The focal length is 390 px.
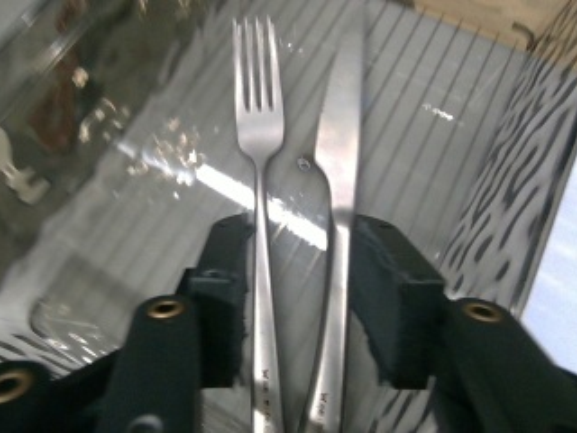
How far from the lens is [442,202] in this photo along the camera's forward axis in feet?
0.59

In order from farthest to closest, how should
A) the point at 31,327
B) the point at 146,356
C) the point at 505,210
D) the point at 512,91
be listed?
1. the point at 512,91
2. the point at 31,327
3. the point at 505,210
4. the point at 146,356

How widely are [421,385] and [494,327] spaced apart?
0.80 inches

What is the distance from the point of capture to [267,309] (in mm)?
163

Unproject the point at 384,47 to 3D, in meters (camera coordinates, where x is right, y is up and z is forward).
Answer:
(0.050, 0.088, 0.209)

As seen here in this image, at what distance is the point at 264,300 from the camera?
164 mm

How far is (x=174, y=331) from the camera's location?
63 millimetres

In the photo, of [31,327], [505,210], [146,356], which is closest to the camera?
[146,356]

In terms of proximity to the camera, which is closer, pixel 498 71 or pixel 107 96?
pixel 107 96

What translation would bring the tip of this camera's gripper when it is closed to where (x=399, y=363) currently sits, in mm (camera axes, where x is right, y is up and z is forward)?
(20, -21, -37)

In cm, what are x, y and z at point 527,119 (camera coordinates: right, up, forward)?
(9.3, 3.8, 15.9)

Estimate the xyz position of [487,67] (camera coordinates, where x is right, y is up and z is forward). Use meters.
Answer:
(0.101, 0.076, 0.205)

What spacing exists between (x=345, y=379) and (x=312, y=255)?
5.2 cm

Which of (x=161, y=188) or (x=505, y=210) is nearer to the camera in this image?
(x=505, y=210)

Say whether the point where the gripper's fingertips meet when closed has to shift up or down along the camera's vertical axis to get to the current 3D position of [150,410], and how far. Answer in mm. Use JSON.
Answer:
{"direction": "down", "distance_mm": 18}

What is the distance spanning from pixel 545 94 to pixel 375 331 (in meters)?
0.13

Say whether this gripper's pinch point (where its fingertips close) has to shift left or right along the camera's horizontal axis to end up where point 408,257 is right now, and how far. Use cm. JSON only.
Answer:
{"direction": "right", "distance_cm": 2.4}

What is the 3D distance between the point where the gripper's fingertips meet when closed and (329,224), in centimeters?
6.7

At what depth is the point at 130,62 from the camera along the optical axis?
6.62 inches

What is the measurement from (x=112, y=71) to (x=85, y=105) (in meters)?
0.02

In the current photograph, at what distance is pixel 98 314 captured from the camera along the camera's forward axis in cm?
16.6

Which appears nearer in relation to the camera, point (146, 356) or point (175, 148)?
point (146, 356)

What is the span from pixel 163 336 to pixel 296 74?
17.1 centimetres

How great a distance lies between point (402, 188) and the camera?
0.602 feet

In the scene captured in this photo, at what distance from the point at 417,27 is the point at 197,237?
0.16 m

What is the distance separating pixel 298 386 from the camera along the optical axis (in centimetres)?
15.6

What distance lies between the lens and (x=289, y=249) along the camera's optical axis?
174mm
